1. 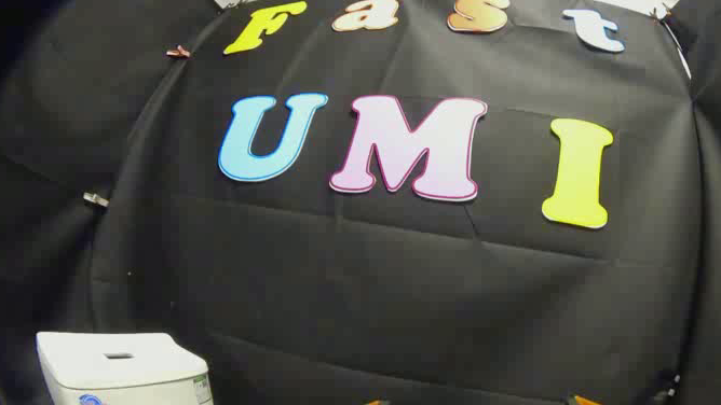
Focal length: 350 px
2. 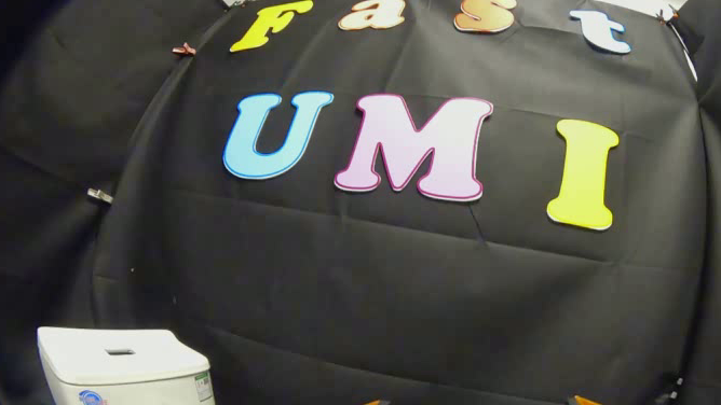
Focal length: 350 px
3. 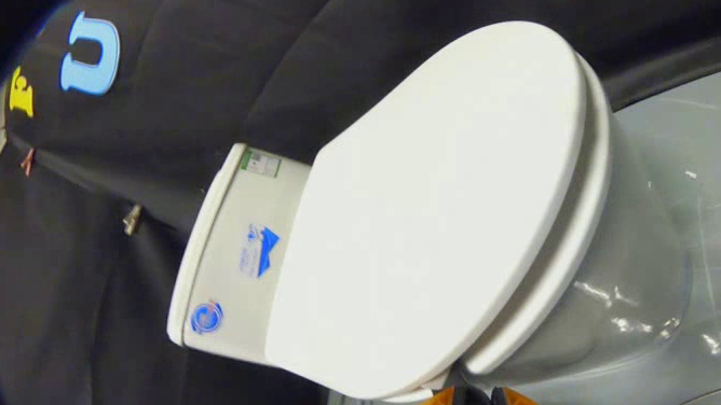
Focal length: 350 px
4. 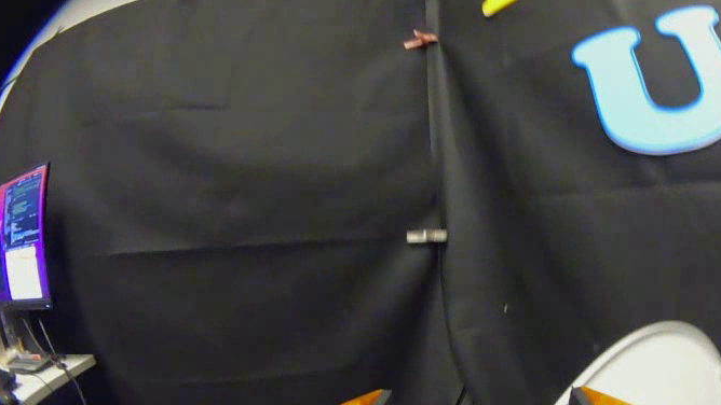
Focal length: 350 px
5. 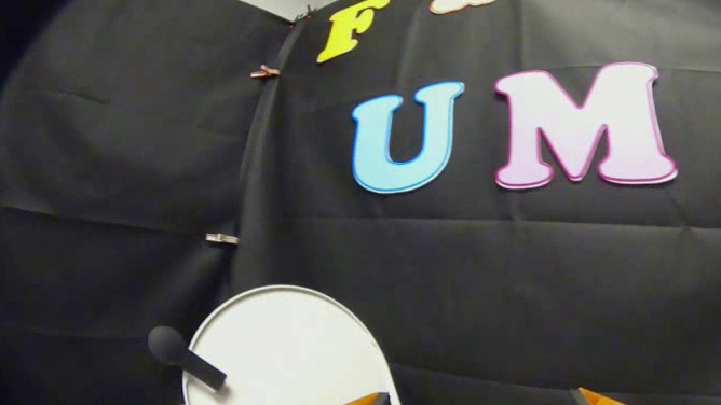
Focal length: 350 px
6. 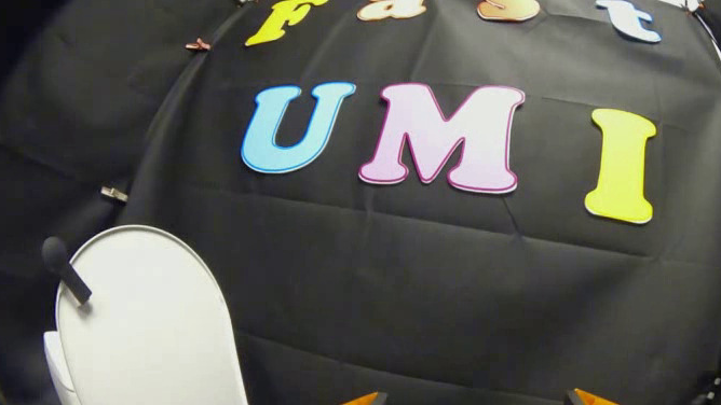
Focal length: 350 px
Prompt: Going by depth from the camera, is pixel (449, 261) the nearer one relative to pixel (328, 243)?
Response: yes

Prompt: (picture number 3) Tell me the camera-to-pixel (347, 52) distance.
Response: 61.1cm

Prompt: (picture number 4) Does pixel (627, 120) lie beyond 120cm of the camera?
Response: no

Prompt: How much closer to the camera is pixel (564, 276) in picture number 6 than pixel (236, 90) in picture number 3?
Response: 15.3cm

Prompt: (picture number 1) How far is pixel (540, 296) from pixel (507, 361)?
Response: 17.4cm

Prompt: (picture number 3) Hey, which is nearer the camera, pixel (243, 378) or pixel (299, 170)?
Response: pixel (299, 170)

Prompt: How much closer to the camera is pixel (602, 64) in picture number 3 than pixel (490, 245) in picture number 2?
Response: 22.5cm

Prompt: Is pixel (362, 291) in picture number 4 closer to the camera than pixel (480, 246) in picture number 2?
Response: no

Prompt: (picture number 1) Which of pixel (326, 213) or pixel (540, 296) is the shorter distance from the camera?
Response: pixel (540, 296)

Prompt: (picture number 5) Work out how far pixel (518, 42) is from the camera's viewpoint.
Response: 74.6cm

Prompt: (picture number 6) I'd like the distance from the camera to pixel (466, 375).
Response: 59.3cm

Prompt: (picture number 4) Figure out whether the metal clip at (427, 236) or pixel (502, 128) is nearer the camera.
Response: pixel (502, 128)

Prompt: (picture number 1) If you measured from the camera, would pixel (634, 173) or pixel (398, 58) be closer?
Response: pixel (634, 173)

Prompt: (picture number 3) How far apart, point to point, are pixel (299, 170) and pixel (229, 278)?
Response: 25.1cm

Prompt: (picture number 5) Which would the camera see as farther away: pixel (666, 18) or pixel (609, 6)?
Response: pixel (609, 6)

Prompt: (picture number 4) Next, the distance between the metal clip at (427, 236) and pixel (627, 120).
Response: 65.3cm

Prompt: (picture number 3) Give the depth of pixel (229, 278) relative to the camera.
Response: 49.4cm

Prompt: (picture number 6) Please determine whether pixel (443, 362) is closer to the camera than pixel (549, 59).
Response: yes

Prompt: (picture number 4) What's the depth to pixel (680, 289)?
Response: 40.0cm

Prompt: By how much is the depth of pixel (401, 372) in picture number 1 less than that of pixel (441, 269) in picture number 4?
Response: 35.5cm

